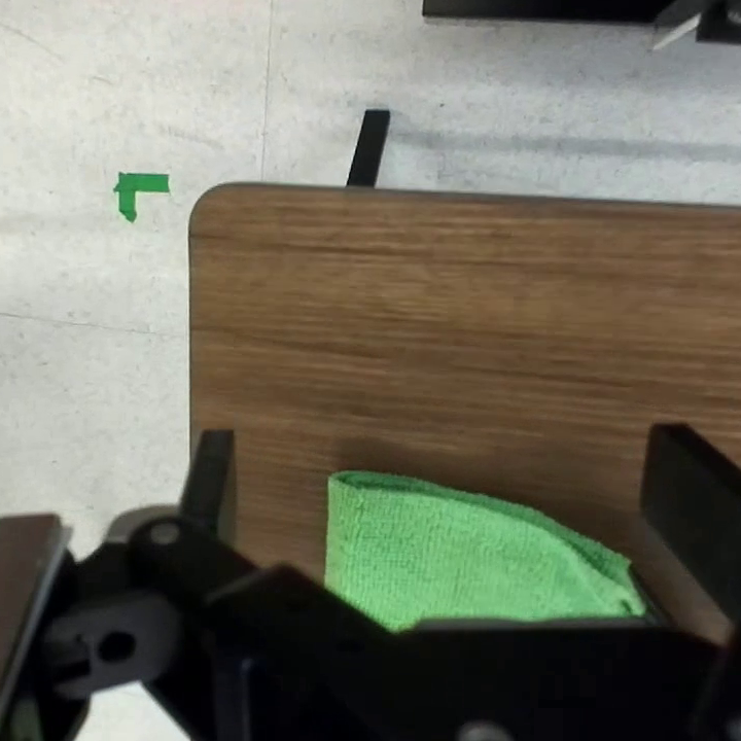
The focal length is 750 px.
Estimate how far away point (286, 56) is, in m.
0.912
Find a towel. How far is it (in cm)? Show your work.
Position in the image: (442, 552)
Opposite edges: (326, 548), (624, 558)
Size in the image = sqrt((624 - 326)**2 + (558 - 548)**2) = 298 px
Real size ~ 10.4 cm
Depth = focal length * real size / size in the image = 750 * 10.4 / 298 = 26.2 cm
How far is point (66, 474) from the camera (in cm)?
114.6
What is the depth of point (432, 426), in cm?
27.7
